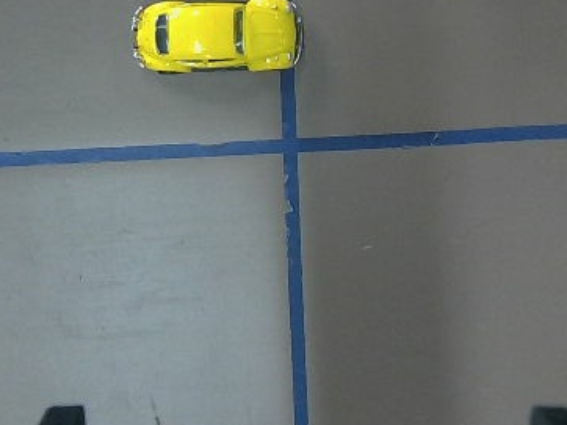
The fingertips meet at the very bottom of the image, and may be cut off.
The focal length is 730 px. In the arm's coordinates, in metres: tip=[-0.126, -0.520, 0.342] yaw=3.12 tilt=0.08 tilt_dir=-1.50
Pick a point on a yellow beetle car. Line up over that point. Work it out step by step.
Yellow beetle car: at (257, 35)
Where the gripper would land: (271, 226)
Gap right in the image ~ -0.008 m
Gap up in the image ~ 0.129 m
Image right, in the arm's axes = (cos(yaw), sin(yaw)) = (cos(3.12), sin(3.12)) = (-1.000, 0.022)
Image up, in the arm's axes = (-sin(yaw), cos(yaw)) = (-0.022, -1.000)
Move = gap right * image right + gap up * image up = -0.008 * (-1.000, 0.022) + 0.129 * (-0.022, -1.000) = (0.005, -0.129) m
Target = tip + move = (-0.126, -0.520) + (0.005, -0.129) = (-0.121, -0.649) m
Length of the move = sqrt(0.005**2 + (-0.129)**2) = 0.129 m
Lined up to begin with (within 0.02 m)? 0.129 >= 0.02, so no
